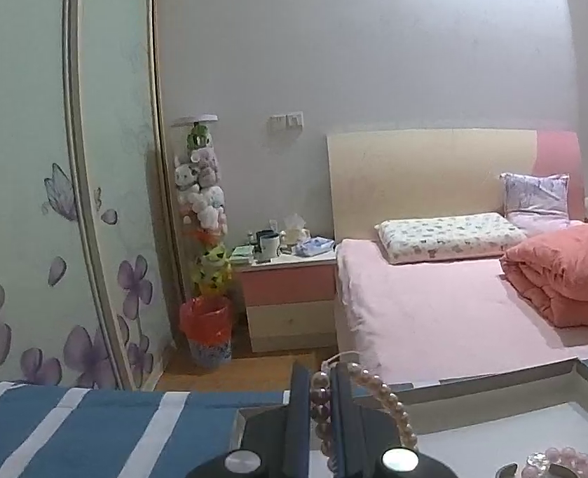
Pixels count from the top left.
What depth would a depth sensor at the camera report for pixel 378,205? Approximately 2.18 m.
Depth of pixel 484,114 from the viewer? 2.14 m, roughly.
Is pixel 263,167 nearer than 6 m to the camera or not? yes
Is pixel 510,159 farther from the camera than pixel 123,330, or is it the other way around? Pixel 510,159 is the more distant one.
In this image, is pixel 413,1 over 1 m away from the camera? yes
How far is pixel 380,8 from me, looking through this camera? Around 2.07 m.
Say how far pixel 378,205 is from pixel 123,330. Close to 1.37 m.
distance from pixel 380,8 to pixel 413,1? Roughly 0.19 m in a straight line.
